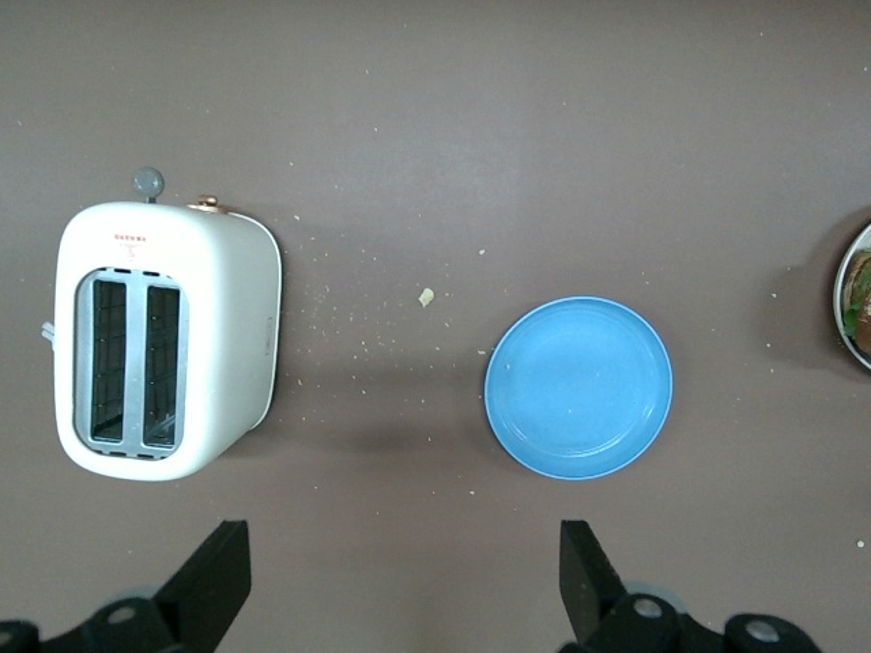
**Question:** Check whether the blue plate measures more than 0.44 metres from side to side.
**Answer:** no

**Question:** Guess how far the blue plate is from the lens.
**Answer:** 0.568 metres, roughly.

